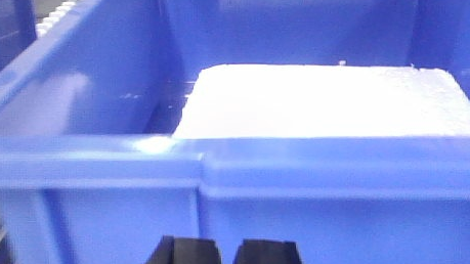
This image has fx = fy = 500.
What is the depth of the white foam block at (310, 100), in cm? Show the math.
True size ≈ 23.9 cm
Opposite edges: (186, 102), (467, 99)
Apparent size = sqrt((467 - 186)^2 + (102 - 99)^2) = 281 px
Depth = focal length * true size / apparent size = 500 * 23.9 / 281 = 42.5 cm
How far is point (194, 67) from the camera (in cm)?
66.5
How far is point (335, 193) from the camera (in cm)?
19.1
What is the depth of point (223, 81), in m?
0.49
